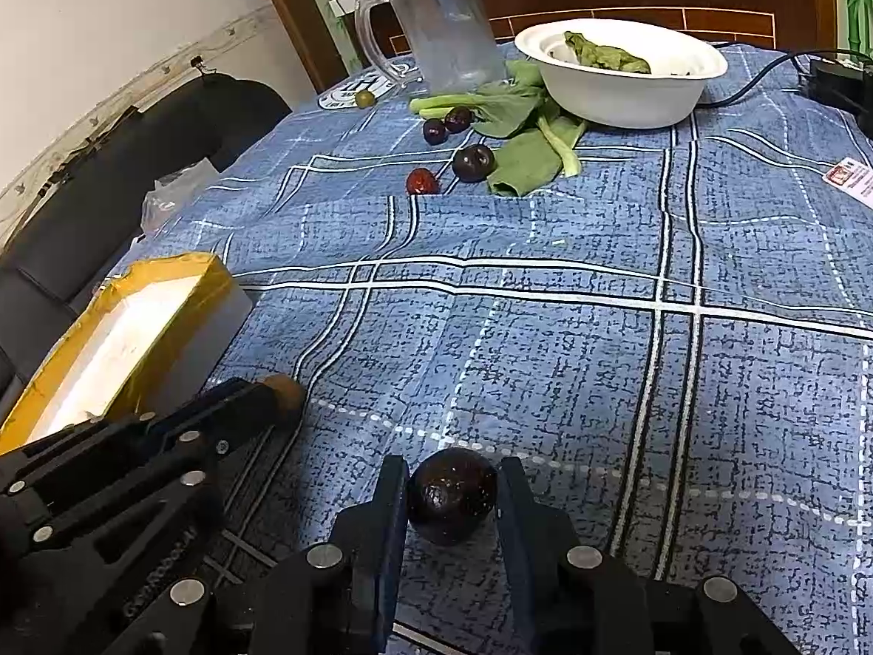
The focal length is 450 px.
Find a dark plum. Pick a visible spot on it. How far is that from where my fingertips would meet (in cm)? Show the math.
Where the fingertips would meet: at (449, 476), depth ≈ 12.9 cm
Dark plum: at (451, 496), depth ≈ 11.0 cm
Forward = object depth − fingertip depth = 11.0 − 12.9 = -1.9 cm
Right of the fingertips ≈ 0.0 cm
Down from the fingertips ≈ 0.0 cm
Distance = √(forward² + right² + down²) = √((-1.9)² + 0.0² + 0.0²) = 1.9 cm
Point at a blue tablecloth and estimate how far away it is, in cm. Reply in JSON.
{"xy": [749, 359], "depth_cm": 14.2}
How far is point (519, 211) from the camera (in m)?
0.235
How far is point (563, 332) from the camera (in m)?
0.178
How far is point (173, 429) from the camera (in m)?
0.141
